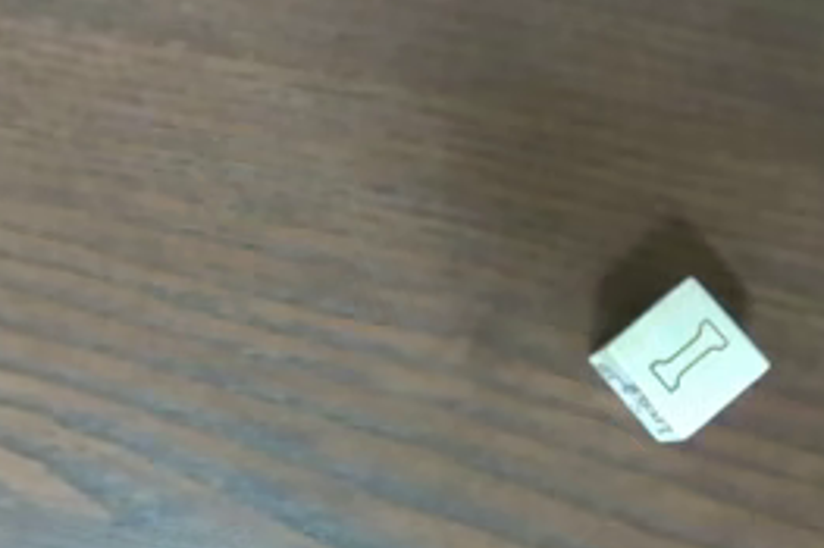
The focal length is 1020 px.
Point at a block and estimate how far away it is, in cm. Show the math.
Position in the image: (678, 364)
Edge pixels: (642, 317), (718, 408)
Size in pixels = sqrt((718 - 642)^2 + (408 - 317)^2) = 119 px
Physical size: about 2.9 cm
Distance from the camera = focal length * physical size / size in pixels = 1020 * 2.9 / 119 = 24.9 cm
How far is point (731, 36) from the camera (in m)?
0.30
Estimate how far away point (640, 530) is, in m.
0.28
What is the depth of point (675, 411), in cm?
25.5
